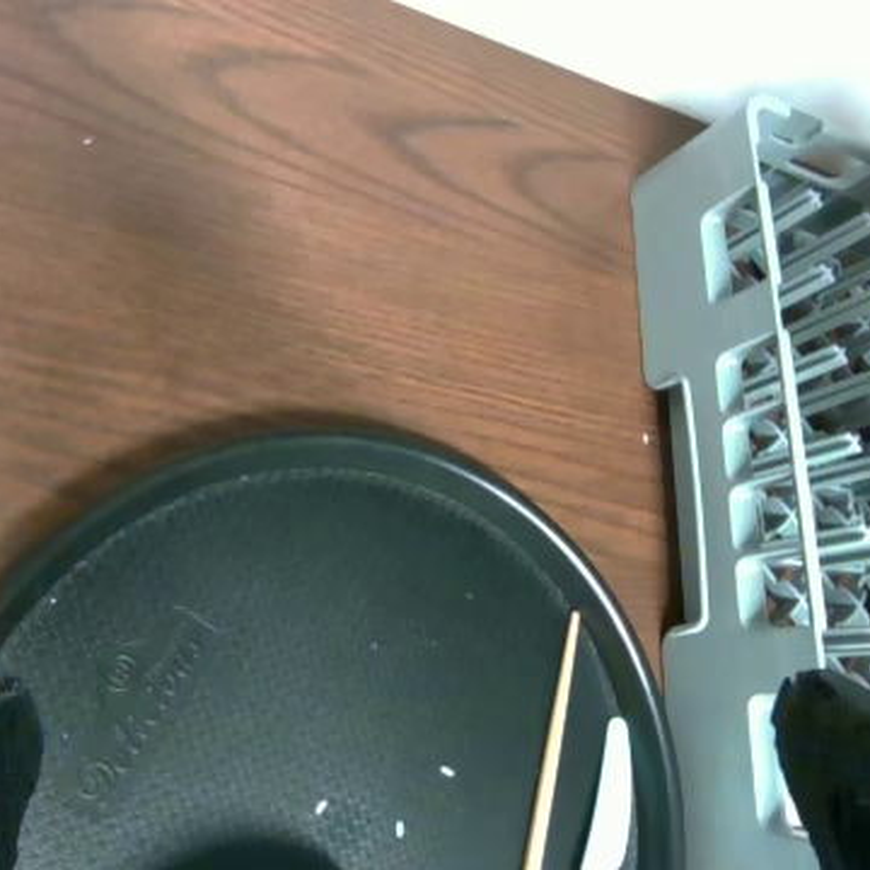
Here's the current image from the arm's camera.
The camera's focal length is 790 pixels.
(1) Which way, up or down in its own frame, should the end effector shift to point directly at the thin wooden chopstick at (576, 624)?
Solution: down
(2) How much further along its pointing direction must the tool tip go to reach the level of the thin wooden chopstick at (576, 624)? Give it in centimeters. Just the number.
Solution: 26.7
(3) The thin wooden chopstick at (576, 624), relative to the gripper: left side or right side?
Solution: right
